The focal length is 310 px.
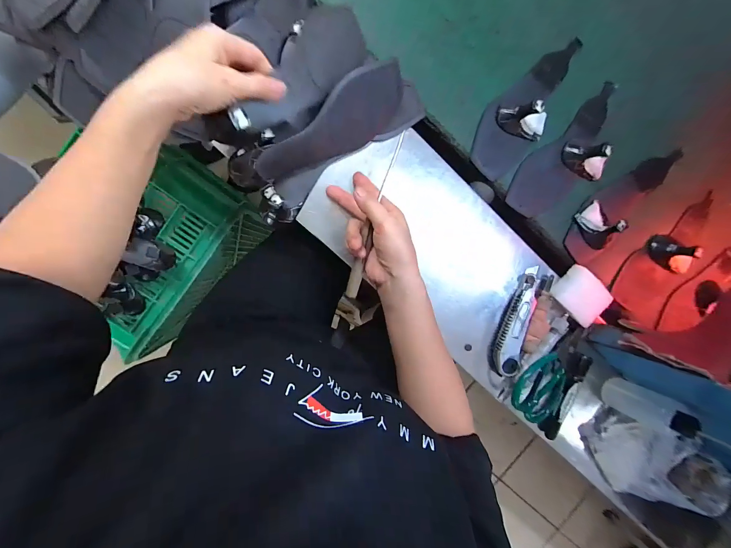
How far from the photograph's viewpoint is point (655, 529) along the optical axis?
0.472 metres

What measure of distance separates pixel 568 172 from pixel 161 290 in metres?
0.749

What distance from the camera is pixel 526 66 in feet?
1.519

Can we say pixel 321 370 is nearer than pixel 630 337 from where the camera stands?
Yes

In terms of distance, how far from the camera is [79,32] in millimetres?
318

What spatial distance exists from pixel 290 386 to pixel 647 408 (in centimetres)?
48.7

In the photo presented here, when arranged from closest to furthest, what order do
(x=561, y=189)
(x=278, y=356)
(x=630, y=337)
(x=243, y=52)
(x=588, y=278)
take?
(x=278, y=356) < (x=243, y=52) < (x=630, y=337) < (x=588, y=278) < (x=561, y=189)

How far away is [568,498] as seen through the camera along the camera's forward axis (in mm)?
1290

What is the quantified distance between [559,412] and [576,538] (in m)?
1.452

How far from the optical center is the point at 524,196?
0.467m

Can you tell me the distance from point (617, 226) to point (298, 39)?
0.486 metres

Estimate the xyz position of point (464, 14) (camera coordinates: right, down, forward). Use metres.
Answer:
(0.155, -0.408, 0.487)

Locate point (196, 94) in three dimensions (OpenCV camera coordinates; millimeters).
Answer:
(-147, -156, 269)

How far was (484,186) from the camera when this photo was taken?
0.468m

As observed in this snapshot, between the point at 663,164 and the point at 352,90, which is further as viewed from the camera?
the point at 663,164

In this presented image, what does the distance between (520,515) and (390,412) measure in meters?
1.538

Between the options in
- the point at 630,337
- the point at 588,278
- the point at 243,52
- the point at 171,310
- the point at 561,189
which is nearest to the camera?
the point at 243,52

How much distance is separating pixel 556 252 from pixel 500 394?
0.756 ft

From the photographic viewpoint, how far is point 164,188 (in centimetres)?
59.3

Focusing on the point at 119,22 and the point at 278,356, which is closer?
the point at 278,356

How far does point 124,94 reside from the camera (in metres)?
0.247

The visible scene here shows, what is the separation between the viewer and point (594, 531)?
1.286m

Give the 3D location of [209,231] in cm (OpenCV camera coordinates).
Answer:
(-30.6, -8.4, 60.5)
